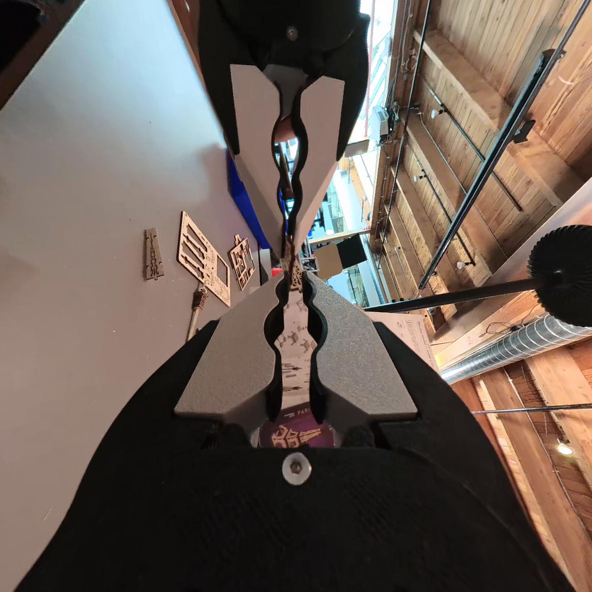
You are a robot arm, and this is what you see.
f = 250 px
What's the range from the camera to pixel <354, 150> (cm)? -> about 347 cm
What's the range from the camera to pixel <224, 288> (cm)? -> about 46 cm
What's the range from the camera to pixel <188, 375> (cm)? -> about 7 cm
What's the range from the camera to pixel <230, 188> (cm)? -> about 64 cm
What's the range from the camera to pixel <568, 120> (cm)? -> about 234 cm
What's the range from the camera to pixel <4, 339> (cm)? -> about 14 cm
